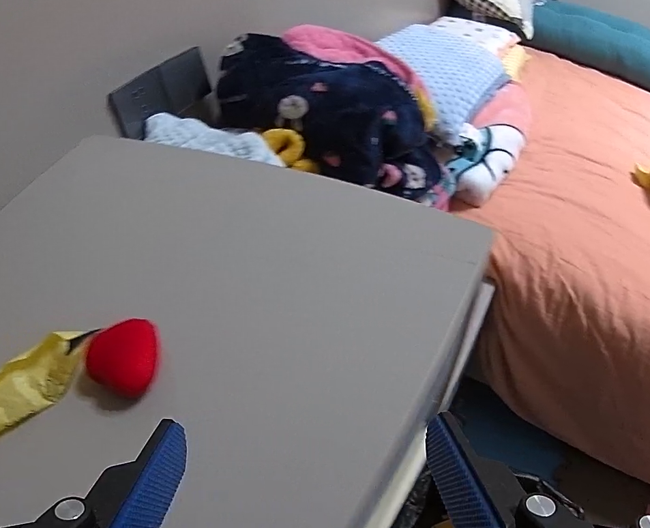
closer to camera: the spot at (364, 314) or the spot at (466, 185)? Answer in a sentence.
Of the two, the spot at (364, 314) and the spot at (466, 185), the one nearest the camera is the spot at (364, 314).
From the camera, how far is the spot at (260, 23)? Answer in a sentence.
The range from the camera to the spot at (260, 23) is 67.5 cm.
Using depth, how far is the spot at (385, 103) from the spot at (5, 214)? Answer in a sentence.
The estimated distance from the spot at (5, 214) to the spot at (385, 103) is 47.1 cm.
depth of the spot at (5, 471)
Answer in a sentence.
From the lens, the spot at (5, 471) is about 17.7 cm away.
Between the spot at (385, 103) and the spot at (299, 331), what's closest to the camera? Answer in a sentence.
Comparing the spot at (385, 103) and the spot at (299, 331), the smaller distance from the camera belongs to the spot at (299, 331).
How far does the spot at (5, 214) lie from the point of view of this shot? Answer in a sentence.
From where the picture was taken, the spot at (5, 214) is about 38.3 cm away.
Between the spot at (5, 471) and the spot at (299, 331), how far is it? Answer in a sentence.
The real-world distance between the spot at (299, 331) and the spot at (5, 471) is approximately 20.8 cm.
